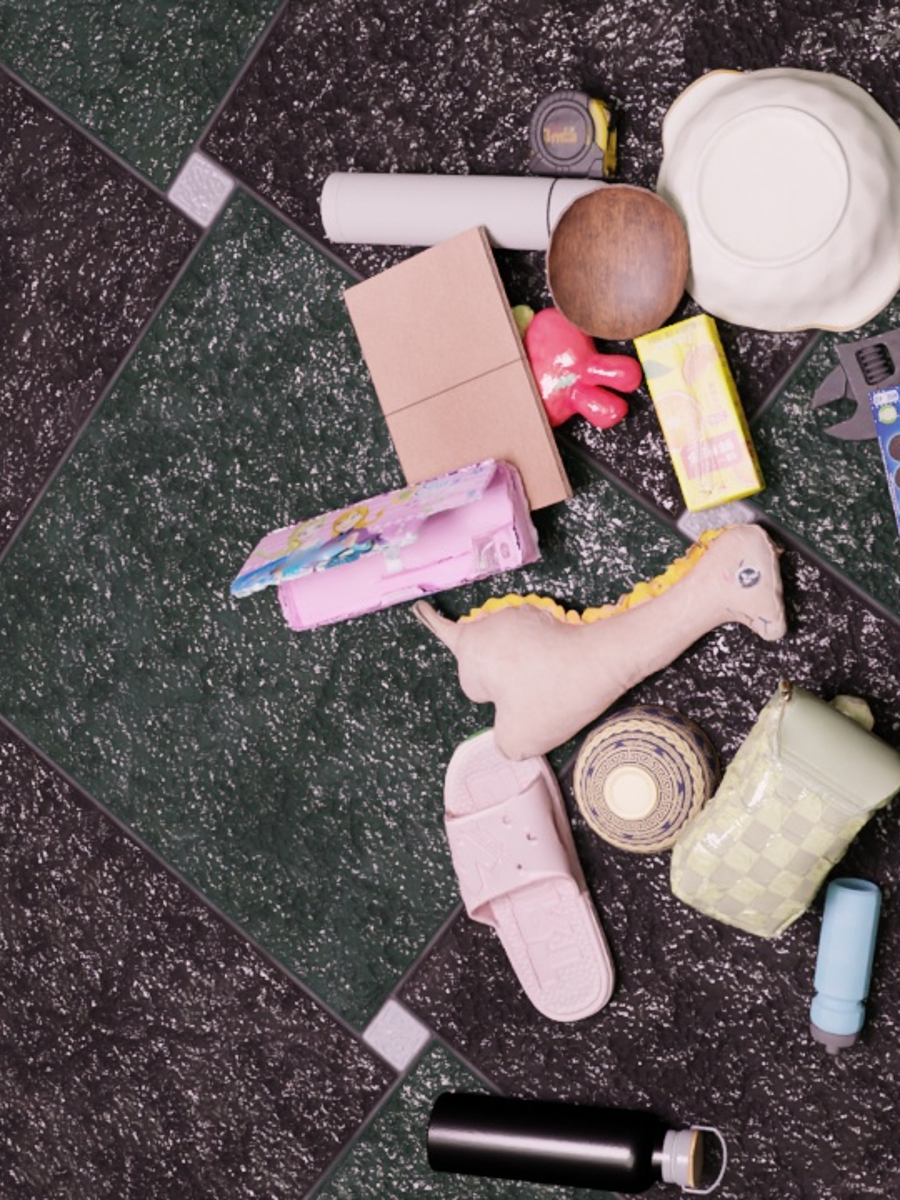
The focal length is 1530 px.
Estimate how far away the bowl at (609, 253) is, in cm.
110.5
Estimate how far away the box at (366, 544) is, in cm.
115.1
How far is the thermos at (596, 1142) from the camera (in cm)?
118.8
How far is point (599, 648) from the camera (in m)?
1.115
